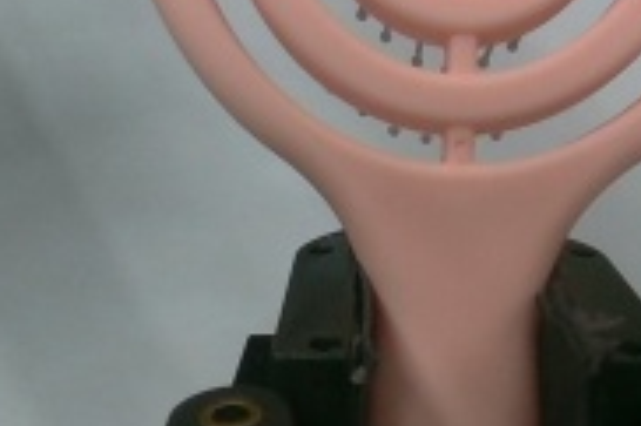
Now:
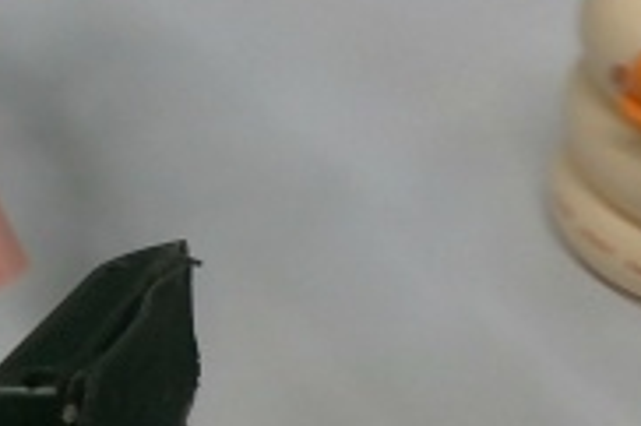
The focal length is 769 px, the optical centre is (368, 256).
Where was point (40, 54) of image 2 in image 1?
out of view
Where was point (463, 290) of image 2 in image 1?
hidden
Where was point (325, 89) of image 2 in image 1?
hidden
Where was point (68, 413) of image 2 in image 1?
on the gripper
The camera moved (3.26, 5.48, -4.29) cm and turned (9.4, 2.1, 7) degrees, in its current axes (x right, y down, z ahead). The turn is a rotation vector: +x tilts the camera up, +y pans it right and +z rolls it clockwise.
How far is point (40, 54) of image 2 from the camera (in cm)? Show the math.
Same point in image 1: out of view, so can't triangulate
Depth by eye ~ 37.2 cm
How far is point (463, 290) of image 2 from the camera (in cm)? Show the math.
Same point in image 1: hidden, so can't triangulate
Depth by eye ~ 26.9 cm
